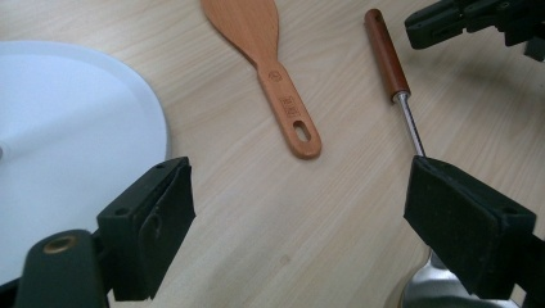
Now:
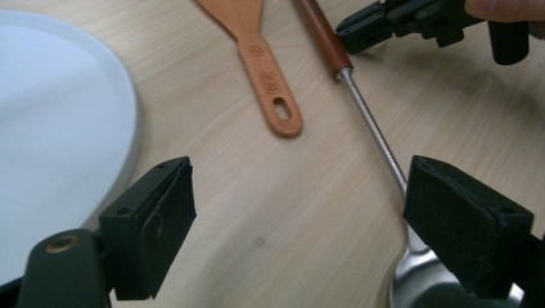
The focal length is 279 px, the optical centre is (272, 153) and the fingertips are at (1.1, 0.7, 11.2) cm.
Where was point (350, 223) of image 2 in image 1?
[370, 241]
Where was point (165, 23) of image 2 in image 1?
[188, 50]
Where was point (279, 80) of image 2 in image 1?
[298, 104]
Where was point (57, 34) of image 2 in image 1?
[91, 62]
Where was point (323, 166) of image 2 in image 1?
[342, 185]
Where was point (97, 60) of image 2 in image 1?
[127, 87]
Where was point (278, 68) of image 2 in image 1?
[296, 92]
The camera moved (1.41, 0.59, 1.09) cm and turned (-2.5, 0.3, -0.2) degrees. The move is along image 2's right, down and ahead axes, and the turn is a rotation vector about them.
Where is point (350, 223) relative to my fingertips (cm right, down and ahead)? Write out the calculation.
In image 1: (370, 241)
Lens distortion: small
Without the rotation = (370, 241) rotated by (2.5, -0.3, 0.2) degrees = (367, 228)
Disparity in x = 367 - 350 = 17 px
Pixels from centre = 367 - 272 = 95 px
Depth = (focal length × move right - pixels from centre × move ahead) / disparity = (279 × 1.41 - 95 × 1.09) / 17 = (393.39 - 103.55) / 17 = 289.84 / 17 = 17.0 cm
Right of the camera = (x - centre x) × depth / focal length = (350 - 272) × 17.0 / 279 = 4.8 cm
Down from the camera = (y - centre y) × depth / focal length = (223 - 153) × 17.0 / 279 = 4.3 cm
Offset = (right, down, depth) - fingertips = (4.8, 4.3, 17.0) - (1.1, 0.7, 11.2) = (3.7, 3.6, 5.8) cm
Between the fingers? no
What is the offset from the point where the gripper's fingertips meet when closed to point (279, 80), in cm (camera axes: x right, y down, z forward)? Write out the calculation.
In image 1: (298, 104)
Lens distortion: small
Without the rotation = (298, 104) rotated by (2.5, -0.3, 0.2) degrees = (297, 91)
Disparity in x = 297 - 279 = 18 px
Pixels from centre = 297 - 272 = 25 px
Depth = (focal length × move right - pixels from centre × move ahead) / disparity = (279 × 1.41 - 25 × 1.09) / 18 = (393.39 - 27.25) / 18 = 366.14 / 18 = 20.3 cm
Right of the camera = (x - centre x) × depth / focal length = (279 - 272) × 20.3 / 279 = 0.5 cm
Down from the camera = (y - centre y) × depth / focal length = (80 - 153) × 20.3 / 279 = -5.3 cm
Offset = (right, down, depth) - fingertips = (0.5, -5.3, 20.3) - (1.1, 0.7, 11.2) = (-0.6, -6.0, 9.1) cm
Between the fingers? no
